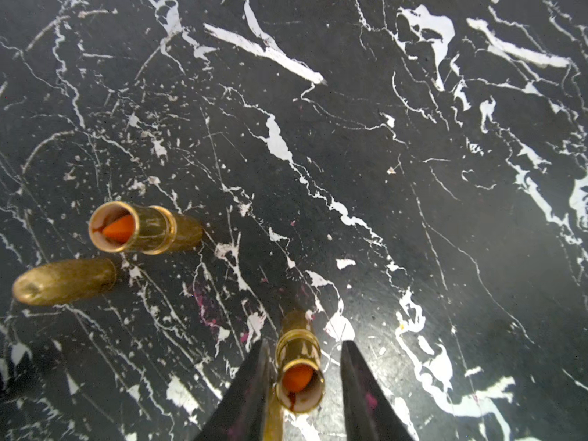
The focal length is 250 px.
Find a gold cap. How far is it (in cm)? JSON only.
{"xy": [67, 280], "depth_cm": 10.9}
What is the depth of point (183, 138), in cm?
14.4
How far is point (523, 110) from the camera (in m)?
0.158
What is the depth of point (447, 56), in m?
0.158
